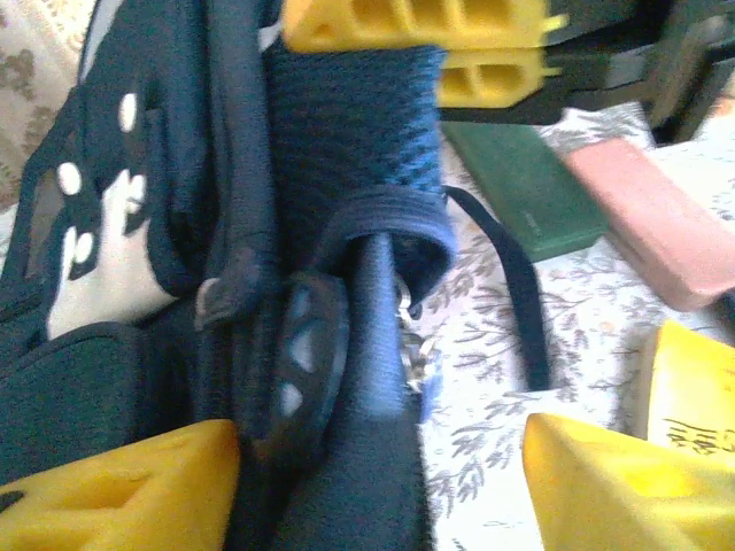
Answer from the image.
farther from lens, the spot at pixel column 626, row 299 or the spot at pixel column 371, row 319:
the spot at pixel column 626, row 299
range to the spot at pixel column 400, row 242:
0.08 m
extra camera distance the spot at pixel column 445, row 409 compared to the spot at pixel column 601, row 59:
0.21 m
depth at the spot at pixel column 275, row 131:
0.11 m
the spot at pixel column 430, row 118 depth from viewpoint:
0.09 m
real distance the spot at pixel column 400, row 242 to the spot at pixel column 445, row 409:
0.24 m
